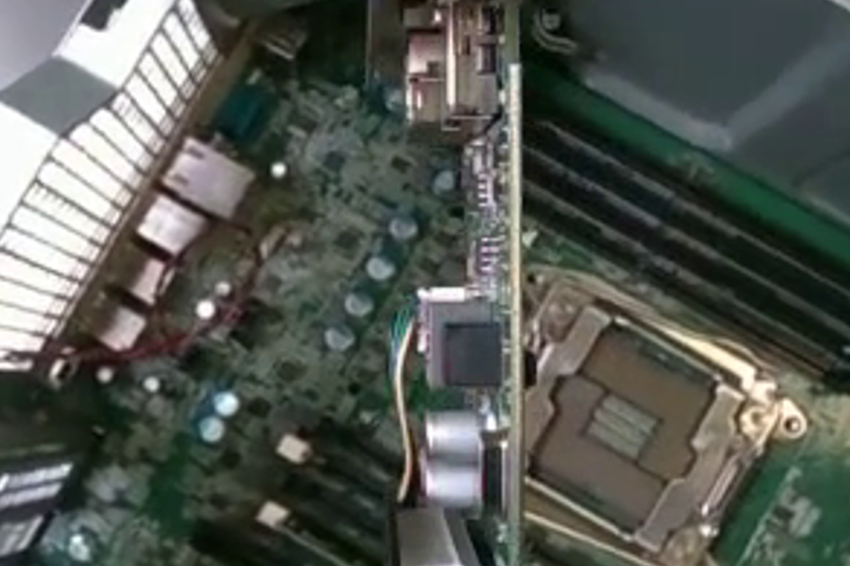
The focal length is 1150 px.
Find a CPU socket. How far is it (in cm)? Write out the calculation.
Pixel: (654, 419)
Opposite edges: (594, 545), (688, 329)
Size in the image = √((688 − 594)² + (545 − 329)²) = 236 px
Real size ≈ 7.5 cm
Depth = focal length × real size ÷ size in the image = 1150 × 7.5 ÷ 236 = 36.5 cm
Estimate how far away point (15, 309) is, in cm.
30.1
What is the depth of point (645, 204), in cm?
36.9
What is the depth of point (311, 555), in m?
0.36
